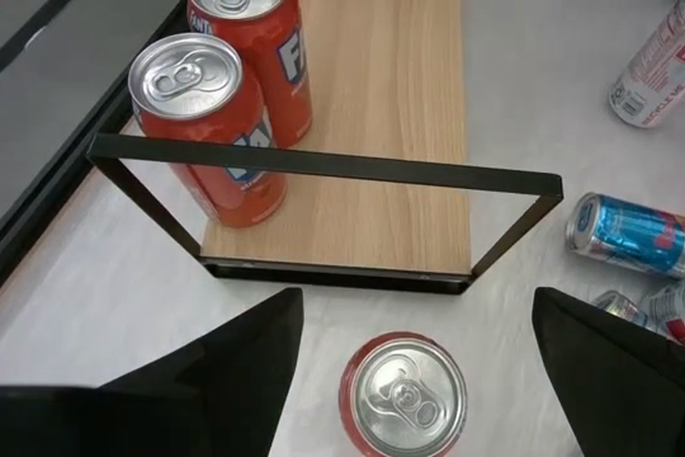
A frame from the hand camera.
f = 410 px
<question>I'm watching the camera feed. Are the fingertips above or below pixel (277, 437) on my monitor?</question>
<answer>above</answer>
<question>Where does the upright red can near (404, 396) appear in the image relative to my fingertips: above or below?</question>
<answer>below</answer>
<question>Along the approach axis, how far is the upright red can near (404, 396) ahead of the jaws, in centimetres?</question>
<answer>5.6 centimetres</answer>
